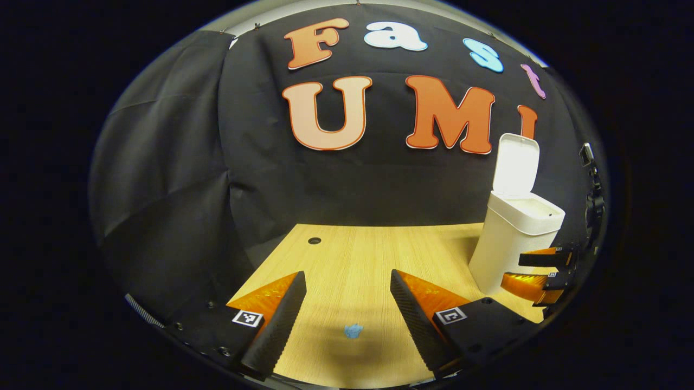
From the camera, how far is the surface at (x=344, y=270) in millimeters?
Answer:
Estimated at 481mm.
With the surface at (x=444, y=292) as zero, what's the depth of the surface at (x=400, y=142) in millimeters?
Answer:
The surface at (x=400, y=142) is farther by 438mm.
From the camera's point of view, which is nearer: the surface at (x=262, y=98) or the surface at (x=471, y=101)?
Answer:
The surface at (x=471, y=101).
